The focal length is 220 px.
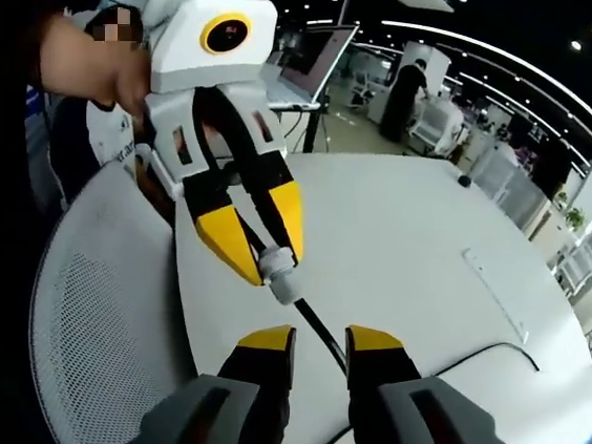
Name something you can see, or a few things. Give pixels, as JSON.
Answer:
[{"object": "cable", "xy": [320, 331]}]

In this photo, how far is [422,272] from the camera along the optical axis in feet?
1.189

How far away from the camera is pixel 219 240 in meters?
0.110

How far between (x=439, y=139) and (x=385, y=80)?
3.120 metres

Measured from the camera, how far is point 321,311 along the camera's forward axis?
286 mm

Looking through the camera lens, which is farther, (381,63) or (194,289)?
(381,63)

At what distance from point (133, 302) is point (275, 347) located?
0.230m

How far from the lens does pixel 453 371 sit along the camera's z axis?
0.721 feet

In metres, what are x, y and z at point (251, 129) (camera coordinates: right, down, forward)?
(-0.029, -0.057, 0.129)

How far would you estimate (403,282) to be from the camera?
0.340 metres

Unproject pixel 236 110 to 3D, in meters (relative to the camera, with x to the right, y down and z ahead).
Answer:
(-0.039, -0.070, 0.125)

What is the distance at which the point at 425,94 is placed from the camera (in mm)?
2373

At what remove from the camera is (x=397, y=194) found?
0.544m

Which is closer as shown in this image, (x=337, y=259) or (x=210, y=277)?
(x=210, y=277)

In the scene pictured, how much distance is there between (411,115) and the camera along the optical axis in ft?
8.786

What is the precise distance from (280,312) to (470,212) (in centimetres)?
69.8

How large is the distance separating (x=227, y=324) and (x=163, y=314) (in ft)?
0.303
